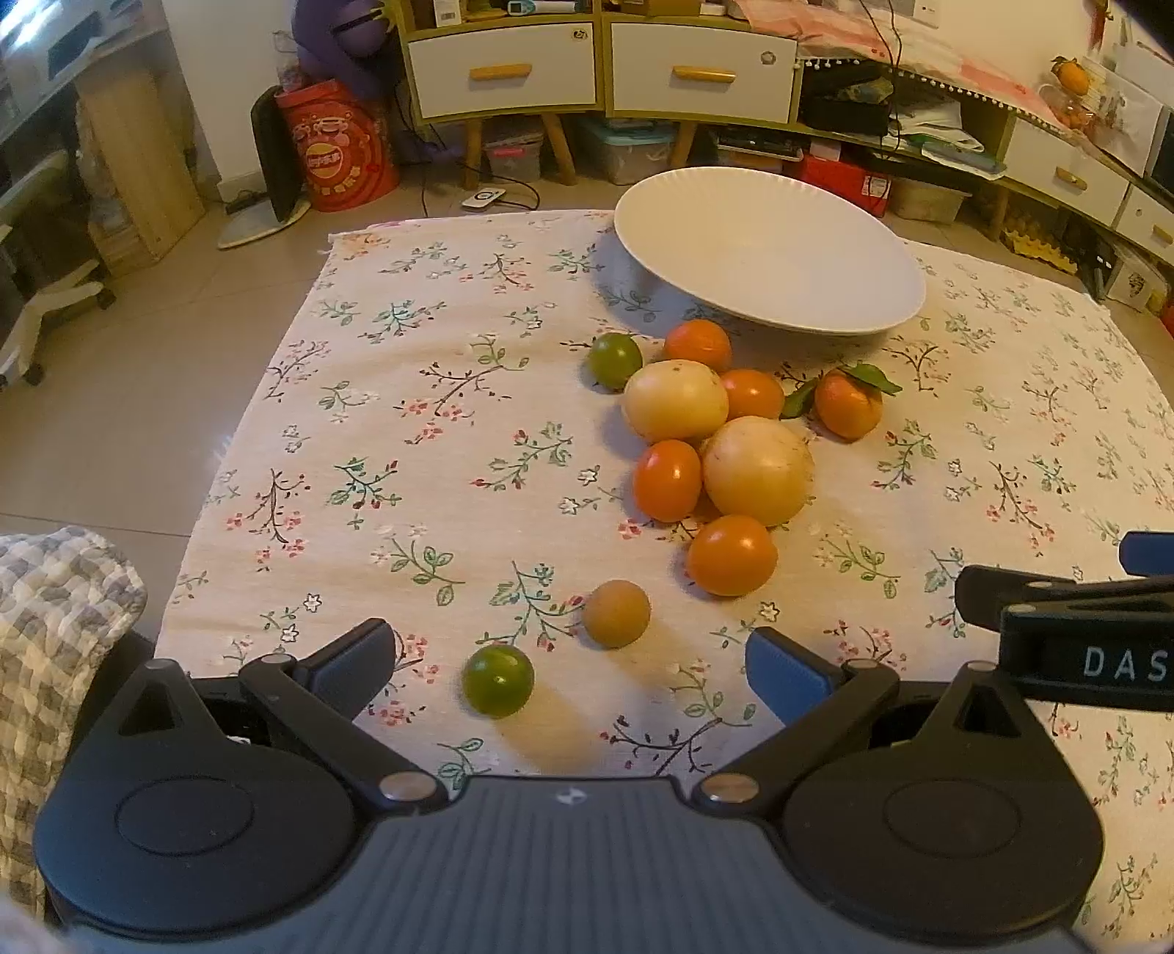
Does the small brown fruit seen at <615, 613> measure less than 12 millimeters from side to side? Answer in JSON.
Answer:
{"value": false}
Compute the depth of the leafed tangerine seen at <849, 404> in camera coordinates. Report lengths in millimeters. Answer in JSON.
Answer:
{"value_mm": 251}
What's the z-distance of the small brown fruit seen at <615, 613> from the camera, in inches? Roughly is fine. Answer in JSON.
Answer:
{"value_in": 8}
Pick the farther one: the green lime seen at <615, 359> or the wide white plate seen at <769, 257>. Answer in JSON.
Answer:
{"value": "wide white plate"}
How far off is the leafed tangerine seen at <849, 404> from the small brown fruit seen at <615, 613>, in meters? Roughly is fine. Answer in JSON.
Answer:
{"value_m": 0.16}
